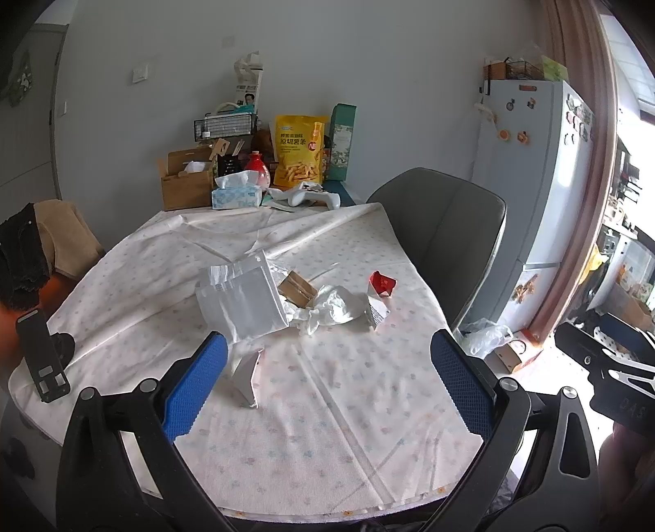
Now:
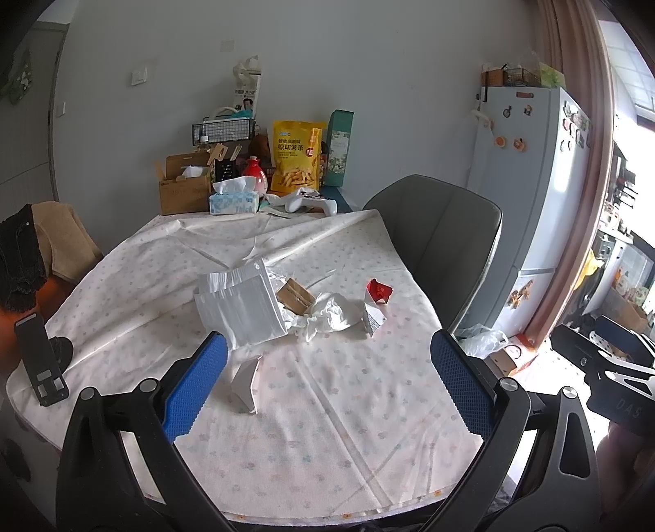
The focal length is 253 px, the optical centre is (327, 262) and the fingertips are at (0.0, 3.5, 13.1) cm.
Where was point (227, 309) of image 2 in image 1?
[228, 303]
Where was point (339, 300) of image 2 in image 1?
[342, 292]
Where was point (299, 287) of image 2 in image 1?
[301, 280]
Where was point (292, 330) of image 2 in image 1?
[294, 323]
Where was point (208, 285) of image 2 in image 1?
[208, 278]
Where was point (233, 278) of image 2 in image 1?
[234, 271]
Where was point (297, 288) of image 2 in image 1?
[300, 281]
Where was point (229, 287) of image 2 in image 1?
[229, 279]
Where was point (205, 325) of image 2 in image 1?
[206, 319]
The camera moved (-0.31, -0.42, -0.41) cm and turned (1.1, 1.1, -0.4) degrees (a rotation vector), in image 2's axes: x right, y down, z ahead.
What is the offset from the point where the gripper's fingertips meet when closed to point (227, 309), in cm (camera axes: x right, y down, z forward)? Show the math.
Match in image 1: (228, 303)
Lens distortion: small
With the camera's turn undone = (228, 303) rotated by (-1.1, -1.1, 0.4) degrees = (222, 308)
Disparity in x = 222 - 227 = -5 px, too small to triangulate
Depth ≈ 26.7 cm
Right of the camera ≈ -11.3 cm
Down from the camera ≈ 5.4 cm
From the fingertips = (right, down, depth) - fingertips = (-11.3, 5.4, 26.7) - (0.0, 3.5, 13.1) = (-11.3, 1.9, 13.6) cm
If I closed now, would that point be between the fingertips? no
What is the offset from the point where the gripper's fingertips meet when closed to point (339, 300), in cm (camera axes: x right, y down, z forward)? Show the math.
Match in image 1: (342, 292)
Lens distortion: small
With the camera's turn undone = (342, 292) rotated by (-1.1, -1.1, 0.4) degrees = (337, 297)
Disparity in y = 297 - 300 = -3 px, too small to triangulate
Depth ≈ 36.5 cm
Right of the camera = (x - centre x) * depth / focal length = (339 - 327) * 36.5 / 253 = 1.7 cm
Down from the camera = (y - centre y) * depth / focal length = (300 - 262) * 36.5 / 253 = 5.5 cm
From the fingertips = (right, down, depth) - fingertips = (1.7, 5.5, 36.5) - (0.0, 3.5, 13.1) = (1.7, 2.0, 23.4) cm
If I closed now, would that point be between the fingertips? no
